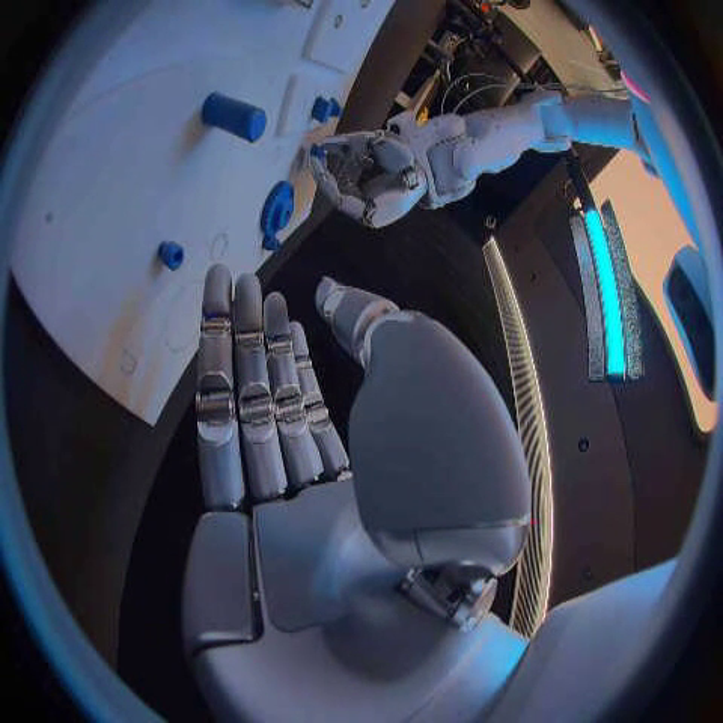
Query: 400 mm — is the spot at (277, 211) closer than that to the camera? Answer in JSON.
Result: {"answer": true}
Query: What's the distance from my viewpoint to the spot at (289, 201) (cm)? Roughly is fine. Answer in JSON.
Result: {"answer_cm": 24}
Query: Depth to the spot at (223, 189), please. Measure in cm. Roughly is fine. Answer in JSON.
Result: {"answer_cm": 13}
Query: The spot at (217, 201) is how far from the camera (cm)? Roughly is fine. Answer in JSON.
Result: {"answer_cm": 13}
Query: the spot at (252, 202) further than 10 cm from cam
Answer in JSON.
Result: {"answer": true}
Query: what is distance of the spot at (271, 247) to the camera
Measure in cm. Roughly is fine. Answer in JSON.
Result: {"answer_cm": 26}
